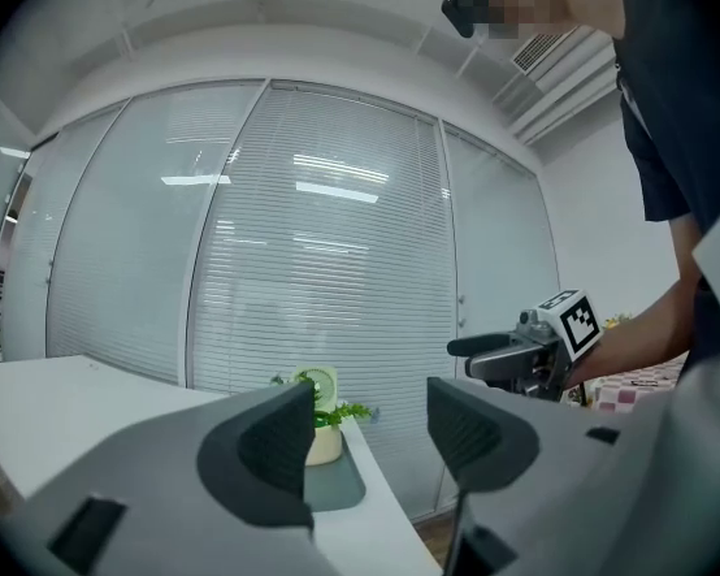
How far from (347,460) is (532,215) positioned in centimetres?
141.8

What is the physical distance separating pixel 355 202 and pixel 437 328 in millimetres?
543

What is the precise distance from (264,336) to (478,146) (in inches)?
56.50

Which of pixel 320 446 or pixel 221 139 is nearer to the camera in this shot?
pixel 320 446

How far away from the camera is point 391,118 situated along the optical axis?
0.771 metres

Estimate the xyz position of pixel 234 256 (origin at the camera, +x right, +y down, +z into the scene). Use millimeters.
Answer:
(-407, -101, 571)

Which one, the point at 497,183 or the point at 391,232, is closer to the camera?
the point at 391,232

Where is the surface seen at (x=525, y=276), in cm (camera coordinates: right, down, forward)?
(82.5, -5.9, 78.8)

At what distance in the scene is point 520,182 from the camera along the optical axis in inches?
35.90

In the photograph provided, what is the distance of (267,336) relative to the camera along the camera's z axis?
1.853ft

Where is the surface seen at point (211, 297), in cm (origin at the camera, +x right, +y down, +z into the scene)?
(-47.7, 2.9, 54.3)

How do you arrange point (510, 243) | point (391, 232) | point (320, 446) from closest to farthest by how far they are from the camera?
point (320, 446), point (391, 232), point (510, 243)

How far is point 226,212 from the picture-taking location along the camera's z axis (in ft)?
1.894

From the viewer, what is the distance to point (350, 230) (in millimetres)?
651

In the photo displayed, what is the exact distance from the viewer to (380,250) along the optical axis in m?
0.659

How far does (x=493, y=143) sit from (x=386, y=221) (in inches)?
39.69

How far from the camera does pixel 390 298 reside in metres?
0.641

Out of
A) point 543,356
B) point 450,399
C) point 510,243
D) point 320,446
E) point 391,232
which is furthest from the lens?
point 510,243

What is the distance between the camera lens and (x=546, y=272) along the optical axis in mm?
838

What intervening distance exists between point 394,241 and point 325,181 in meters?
0.336

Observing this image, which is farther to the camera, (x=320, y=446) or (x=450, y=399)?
(x=320, y=446)

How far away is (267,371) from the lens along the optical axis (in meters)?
0.552

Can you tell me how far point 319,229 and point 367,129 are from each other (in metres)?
0.550
